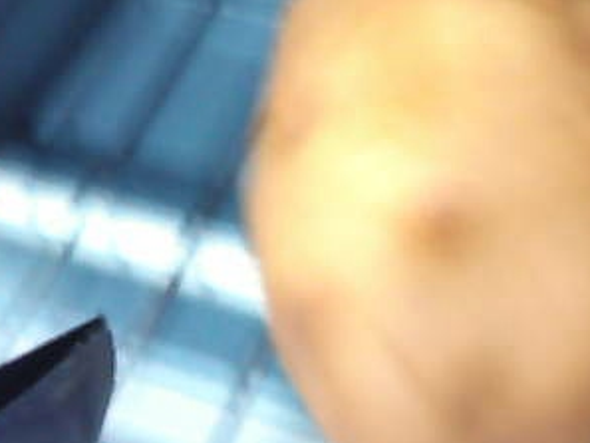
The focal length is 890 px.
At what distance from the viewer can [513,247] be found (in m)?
0.11

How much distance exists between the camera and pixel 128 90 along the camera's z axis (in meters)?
0.25

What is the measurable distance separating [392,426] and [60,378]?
38 mm

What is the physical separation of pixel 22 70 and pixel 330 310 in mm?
158

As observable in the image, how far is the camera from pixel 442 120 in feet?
0.36

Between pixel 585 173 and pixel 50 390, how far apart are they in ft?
0.21

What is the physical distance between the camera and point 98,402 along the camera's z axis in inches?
4.21

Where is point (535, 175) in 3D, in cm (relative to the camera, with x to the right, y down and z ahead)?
(2.9, -0.6, 10.7)

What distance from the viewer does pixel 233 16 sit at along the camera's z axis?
256mm

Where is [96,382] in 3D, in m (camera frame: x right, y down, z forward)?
(-0.022, 0.018, 0.106)

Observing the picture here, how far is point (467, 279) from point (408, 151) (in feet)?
0.06

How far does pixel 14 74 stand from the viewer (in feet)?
0.79

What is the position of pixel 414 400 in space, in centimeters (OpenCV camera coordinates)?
(1.4, 2.1, 10.7)

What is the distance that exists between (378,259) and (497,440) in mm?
26

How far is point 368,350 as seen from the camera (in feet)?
0.36

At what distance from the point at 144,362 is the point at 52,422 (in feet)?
0.45

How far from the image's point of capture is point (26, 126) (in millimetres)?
245

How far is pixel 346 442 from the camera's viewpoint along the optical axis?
4.53 inches
